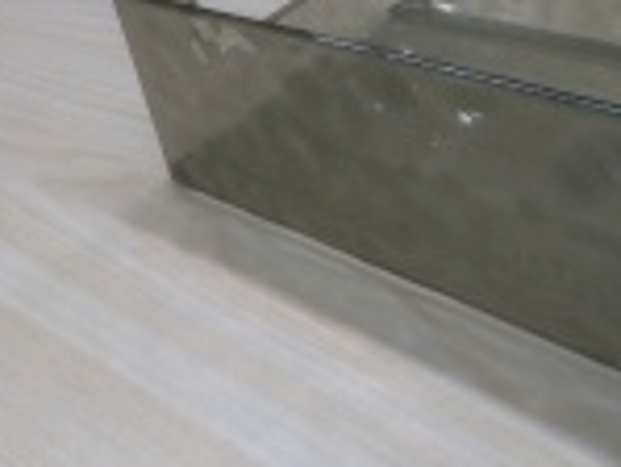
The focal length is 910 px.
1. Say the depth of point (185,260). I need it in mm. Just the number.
297
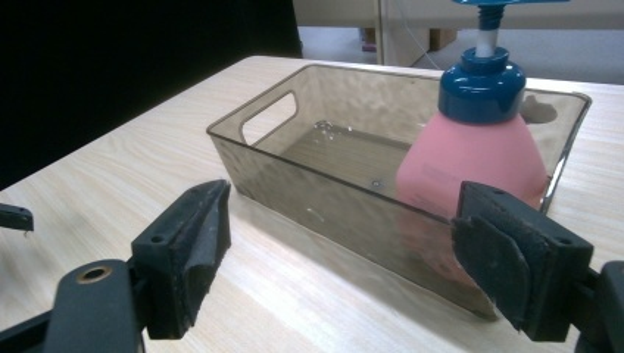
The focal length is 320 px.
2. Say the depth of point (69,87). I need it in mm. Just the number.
835
